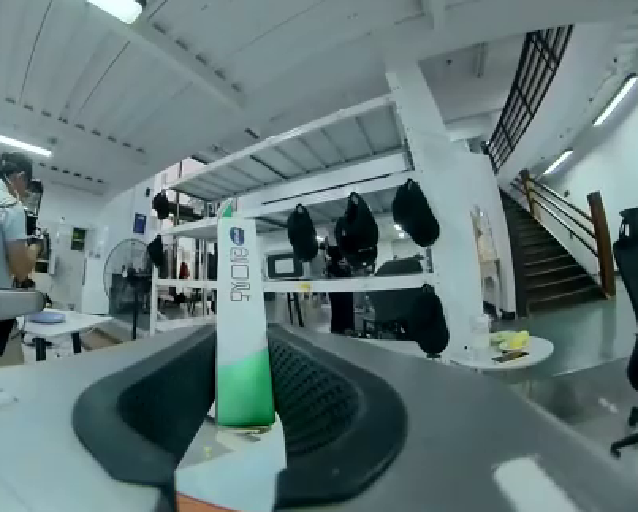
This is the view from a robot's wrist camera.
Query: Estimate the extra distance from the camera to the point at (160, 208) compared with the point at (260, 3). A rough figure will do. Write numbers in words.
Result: fifty-seven centimetres
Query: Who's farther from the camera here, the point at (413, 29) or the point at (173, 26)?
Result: the point at (413, 29)
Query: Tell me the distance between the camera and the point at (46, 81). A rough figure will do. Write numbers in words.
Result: ninety-two centimetres
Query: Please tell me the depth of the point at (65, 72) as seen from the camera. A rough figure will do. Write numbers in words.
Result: ninety-six centimetres
